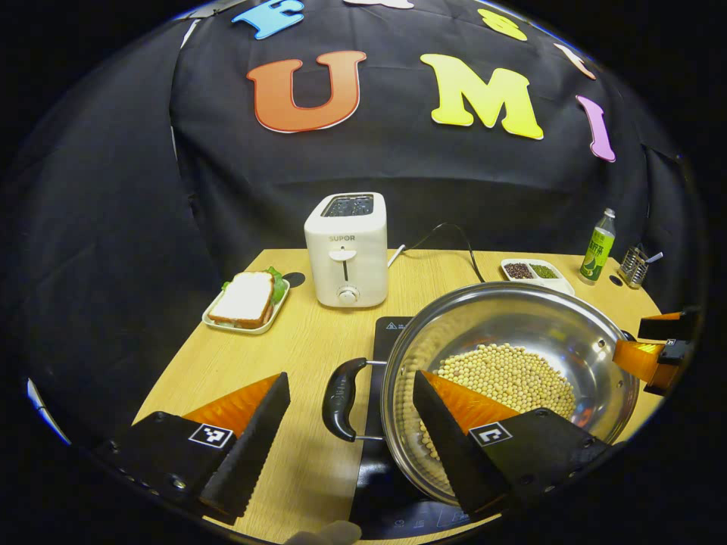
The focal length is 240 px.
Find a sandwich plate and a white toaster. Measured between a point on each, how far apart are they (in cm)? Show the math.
Sandwich plate: pixel (221, 326), depth ~ 32.7 cm
White toaster: pixel (345, 225), depth ~ 31.1 cm
Difference across the image ~ 25.5 cm
Depth difference = 32.7 - 31.1 = 1.6 cm
Total distance = sqrt(difference across the image**2 + depth difference**2) = sqrt(25.5**2 + 1.6**2) = 25.6 cm
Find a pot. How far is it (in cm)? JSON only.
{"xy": [513, 312], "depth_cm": 21.7}
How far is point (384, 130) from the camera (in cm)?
46.1
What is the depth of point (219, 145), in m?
0.463
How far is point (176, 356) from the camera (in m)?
0.281
